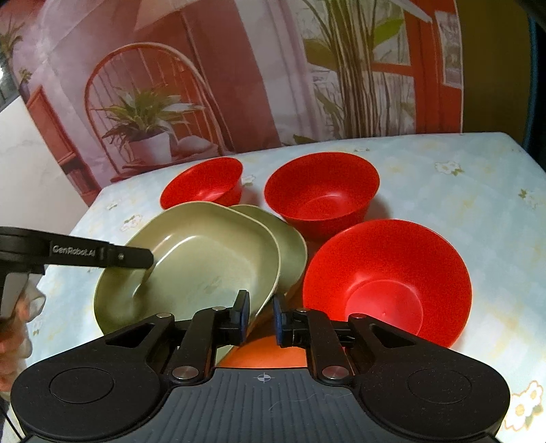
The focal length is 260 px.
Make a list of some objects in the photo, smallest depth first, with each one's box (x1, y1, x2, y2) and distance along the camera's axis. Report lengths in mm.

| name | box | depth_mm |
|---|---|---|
| red bowl | [303, 220, 472, 347] | 188 |
| red bowl | [264, 152, 379, 241] | 300 |
| red bowl | [160, 157, 243, 210] | 363 |

